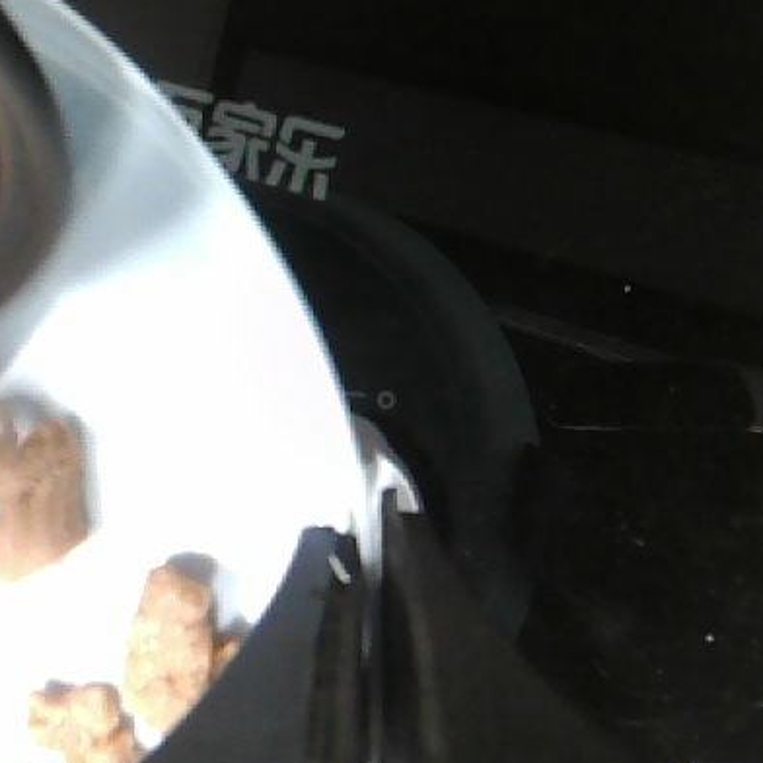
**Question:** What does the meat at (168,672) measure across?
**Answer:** roughly 1.3 centimetres

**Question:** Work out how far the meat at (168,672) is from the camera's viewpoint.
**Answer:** roughly 13.9 centimetres

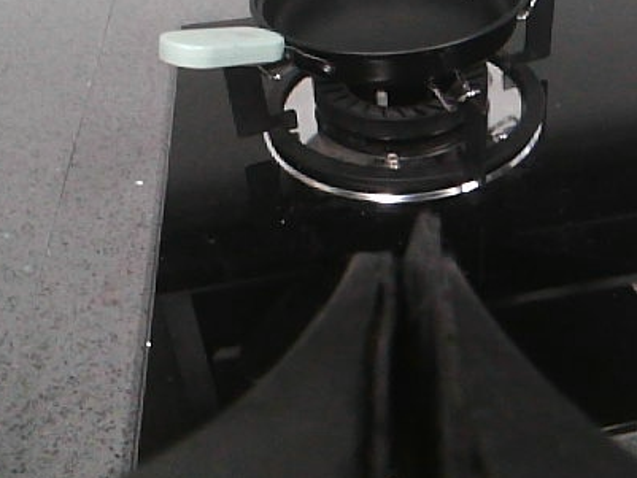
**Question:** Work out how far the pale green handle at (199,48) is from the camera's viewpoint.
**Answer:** roughly 34.1 centimetres

